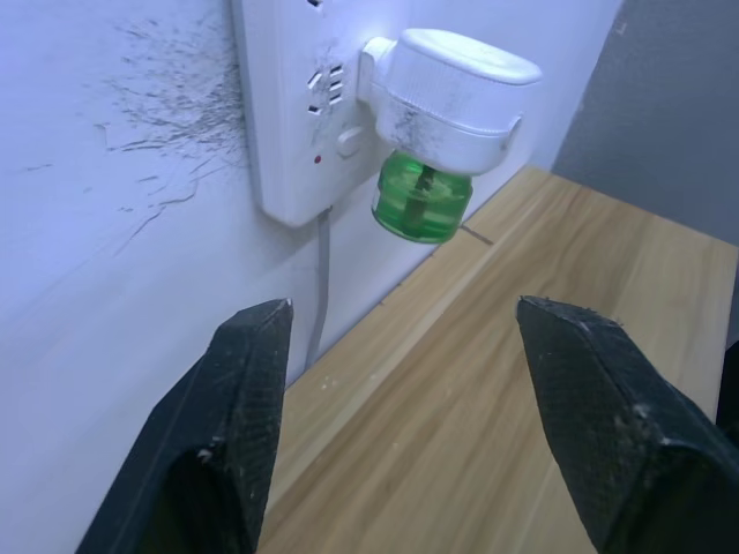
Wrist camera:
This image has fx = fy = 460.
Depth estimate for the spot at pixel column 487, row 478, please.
31.6 centimetres
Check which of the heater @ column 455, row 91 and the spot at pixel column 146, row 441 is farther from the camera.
the heater @ column 455, row 91
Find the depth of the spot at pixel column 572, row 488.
7.6 centimetres
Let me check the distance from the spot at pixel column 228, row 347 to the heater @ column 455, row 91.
12.0 centimetres
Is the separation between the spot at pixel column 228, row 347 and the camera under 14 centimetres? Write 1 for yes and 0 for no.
1
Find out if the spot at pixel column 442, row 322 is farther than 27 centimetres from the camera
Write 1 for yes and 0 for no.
1
